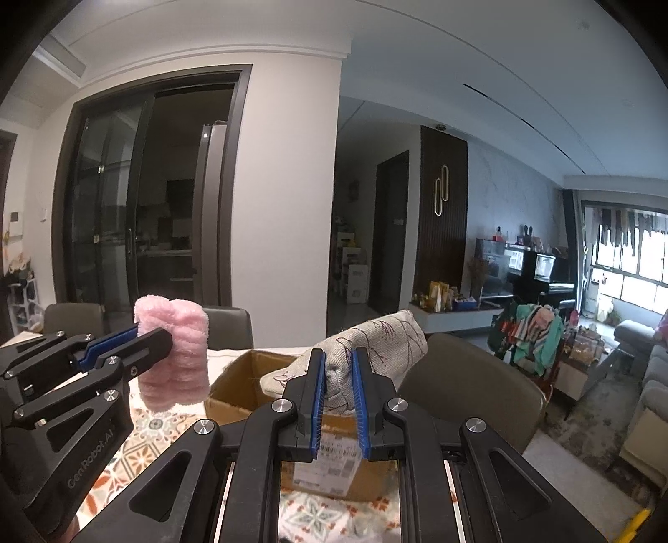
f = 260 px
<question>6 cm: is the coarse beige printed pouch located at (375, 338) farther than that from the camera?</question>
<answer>yes</answer>
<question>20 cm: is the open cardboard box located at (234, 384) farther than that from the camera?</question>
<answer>yes</answer>
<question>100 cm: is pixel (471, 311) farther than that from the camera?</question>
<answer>yes</answer>
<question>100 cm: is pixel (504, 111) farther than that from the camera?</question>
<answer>yes</answer>
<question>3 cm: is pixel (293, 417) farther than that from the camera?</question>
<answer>yes</answer>
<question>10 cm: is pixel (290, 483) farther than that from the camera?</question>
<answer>yes</answer>
